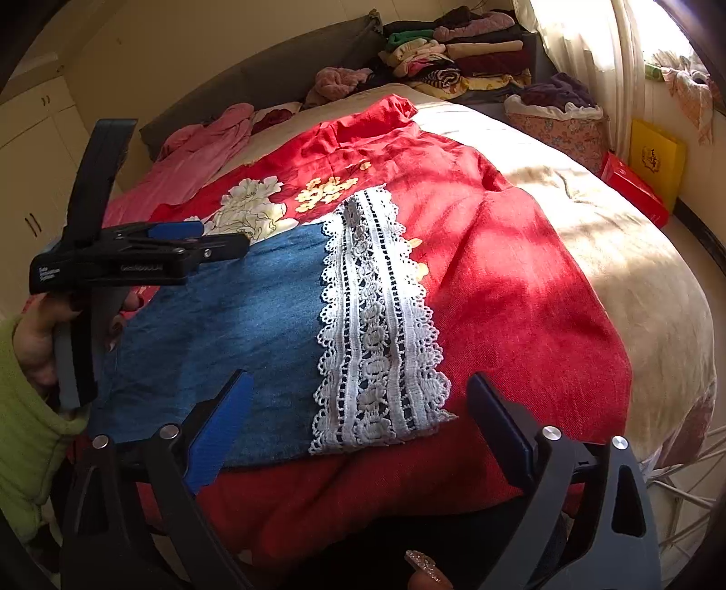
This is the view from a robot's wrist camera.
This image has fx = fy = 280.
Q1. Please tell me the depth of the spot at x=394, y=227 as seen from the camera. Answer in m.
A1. 0.203m

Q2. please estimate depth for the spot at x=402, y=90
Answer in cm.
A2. 97.9cm

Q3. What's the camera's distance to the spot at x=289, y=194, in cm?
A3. 40.1cm

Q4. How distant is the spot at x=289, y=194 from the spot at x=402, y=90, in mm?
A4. 999mm

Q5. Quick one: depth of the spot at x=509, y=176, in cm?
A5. 26.4cm

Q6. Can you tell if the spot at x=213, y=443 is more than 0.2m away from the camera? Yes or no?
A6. No

